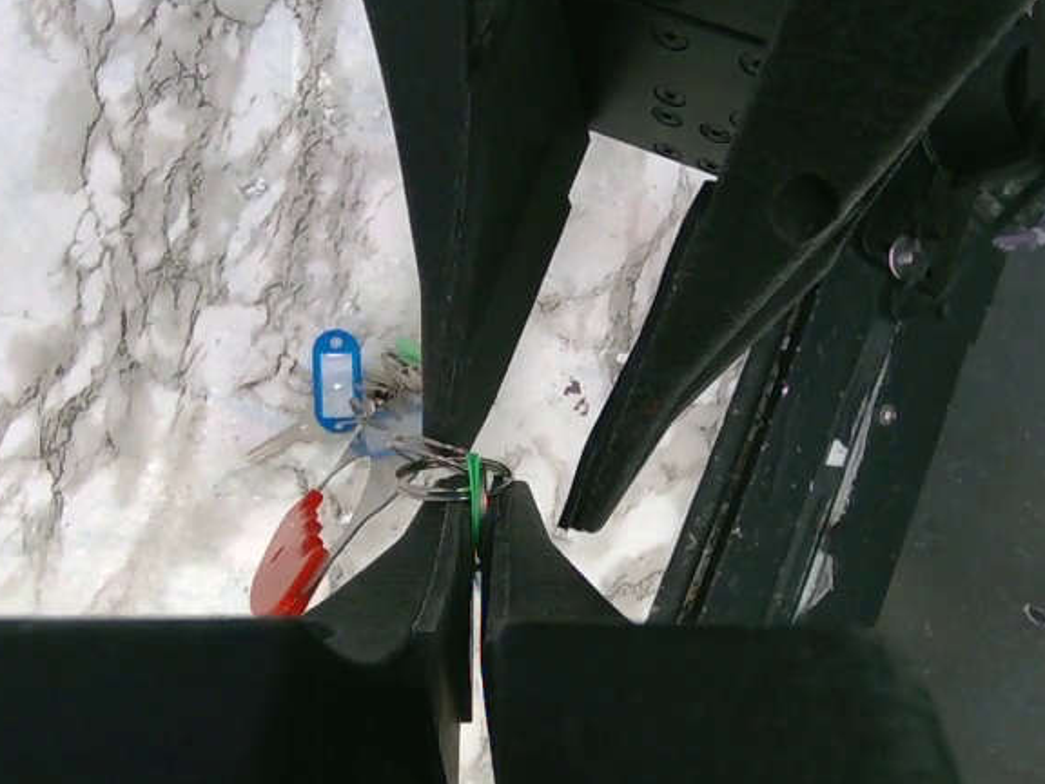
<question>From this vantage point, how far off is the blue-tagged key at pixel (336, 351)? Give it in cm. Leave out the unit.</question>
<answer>34.0</answer>
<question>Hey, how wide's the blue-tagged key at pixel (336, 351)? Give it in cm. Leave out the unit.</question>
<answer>2.2</answer>
